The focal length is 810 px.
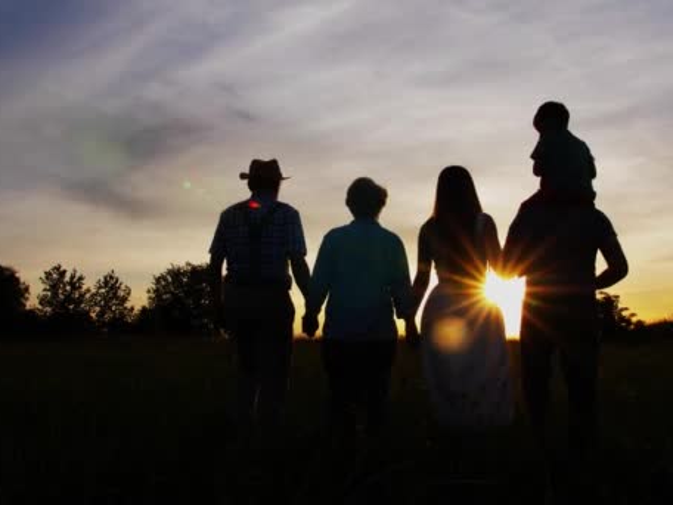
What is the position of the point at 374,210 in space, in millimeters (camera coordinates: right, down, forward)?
(318, -355, 6798)

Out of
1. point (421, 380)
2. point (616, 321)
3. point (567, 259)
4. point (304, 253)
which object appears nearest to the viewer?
point (567, 259)

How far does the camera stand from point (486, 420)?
6201 mm

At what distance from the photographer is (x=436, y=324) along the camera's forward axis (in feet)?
21.1

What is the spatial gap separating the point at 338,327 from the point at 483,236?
1.38 m

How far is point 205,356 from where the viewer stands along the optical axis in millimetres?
18497

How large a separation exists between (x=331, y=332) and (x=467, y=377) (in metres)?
1.16

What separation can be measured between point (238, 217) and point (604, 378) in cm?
769

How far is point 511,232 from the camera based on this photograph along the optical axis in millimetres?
6324

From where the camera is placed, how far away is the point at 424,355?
659 centimetres

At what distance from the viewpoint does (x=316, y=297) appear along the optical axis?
269 inches

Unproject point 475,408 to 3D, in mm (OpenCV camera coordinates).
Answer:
(1079, 1205, 6221)

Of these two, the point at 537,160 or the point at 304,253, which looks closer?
the point at 537,160

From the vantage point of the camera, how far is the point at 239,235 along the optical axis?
23.9ft

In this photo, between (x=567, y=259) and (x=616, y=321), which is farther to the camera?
(x=616, y=321)

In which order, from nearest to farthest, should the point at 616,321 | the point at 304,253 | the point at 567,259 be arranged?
the point at 567,259 < the point at 304,253 < the point at 616,321

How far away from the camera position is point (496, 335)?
20.8ft

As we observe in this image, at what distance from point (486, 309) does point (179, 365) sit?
10663mm

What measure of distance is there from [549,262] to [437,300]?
92 centimetres

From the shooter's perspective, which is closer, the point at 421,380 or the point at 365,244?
the point at 365,244

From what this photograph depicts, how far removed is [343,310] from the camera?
6.62m

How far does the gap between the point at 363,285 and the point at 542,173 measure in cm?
168

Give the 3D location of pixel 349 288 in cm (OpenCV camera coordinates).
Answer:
(10, 30, 664)
